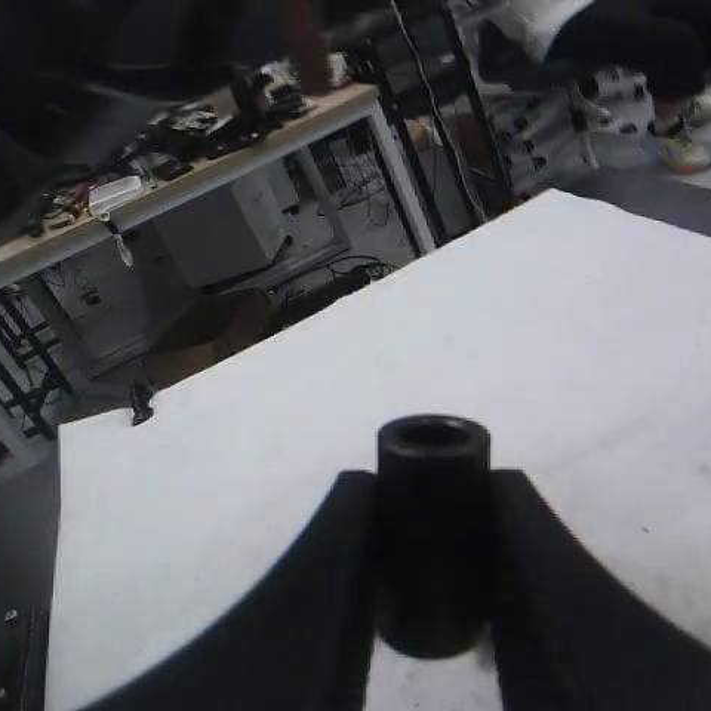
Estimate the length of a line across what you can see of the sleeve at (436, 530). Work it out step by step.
True span ≈ 3.6 cm
Opposite edges: (436, 415), (436, 659)
Span in pixels = 659 - 415 = 244 px
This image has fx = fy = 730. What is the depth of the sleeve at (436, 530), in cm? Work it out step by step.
Distance from the camera = focal length * true span / span in pixels = 730 * 3.6 / 244 = 10.8 cm
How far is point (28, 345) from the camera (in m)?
3.004
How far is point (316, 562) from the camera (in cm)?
8.7
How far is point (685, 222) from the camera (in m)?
0.681
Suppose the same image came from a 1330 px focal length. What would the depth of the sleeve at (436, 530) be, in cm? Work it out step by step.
Distance from the camera = focal length * true span / span in pixels = 1330 * 3.6 / 244 = 19.6 cm
